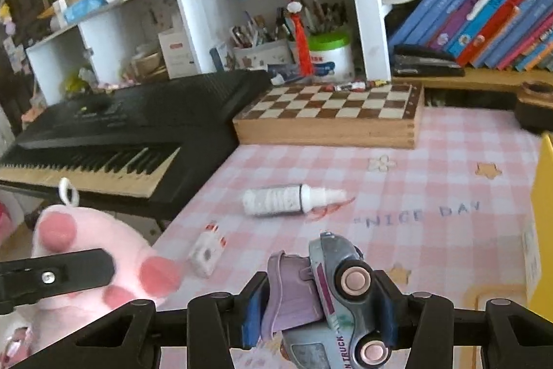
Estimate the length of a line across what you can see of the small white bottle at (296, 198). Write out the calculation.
True span ≈ 11.9 cm
Edge pixels: (242, 202), (346, 195)
Span in the image = √((346 - 242)² + (202 - 195)²) = 104 px
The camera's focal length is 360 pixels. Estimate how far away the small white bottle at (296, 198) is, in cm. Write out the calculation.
Depth = focal length · true span / span in the image = 360 · 11.9 / 104 = 41.2 cm
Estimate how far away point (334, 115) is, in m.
0.508
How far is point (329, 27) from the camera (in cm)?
74.8
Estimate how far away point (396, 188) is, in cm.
42.7
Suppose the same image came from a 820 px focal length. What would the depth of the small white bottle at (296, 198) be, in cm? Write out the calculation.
Depth = focal length · true span / span in the image = 820 · 11.9 / 104 = 93.8 cm
